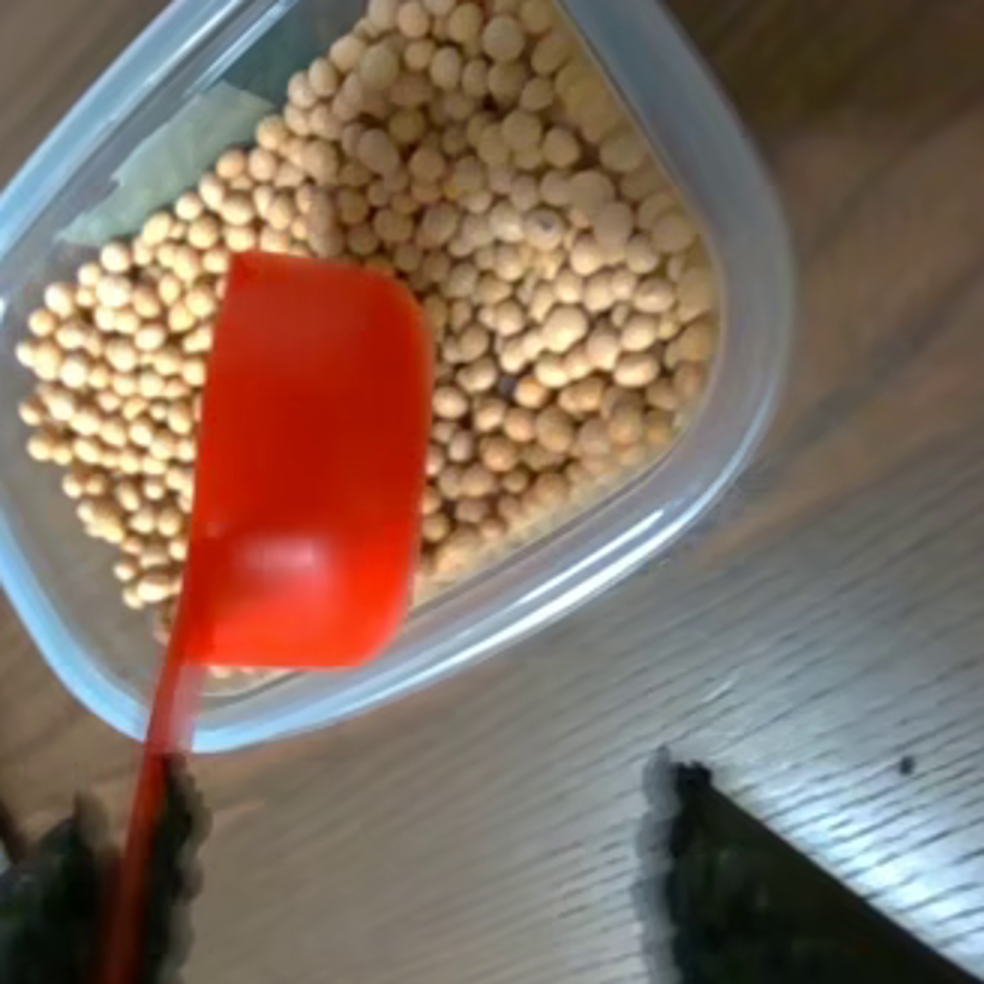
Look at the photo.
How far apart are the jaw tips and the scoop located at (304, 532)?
The distance separating the scoop located at (304, 532) from the fingertips is 4.7 cm.
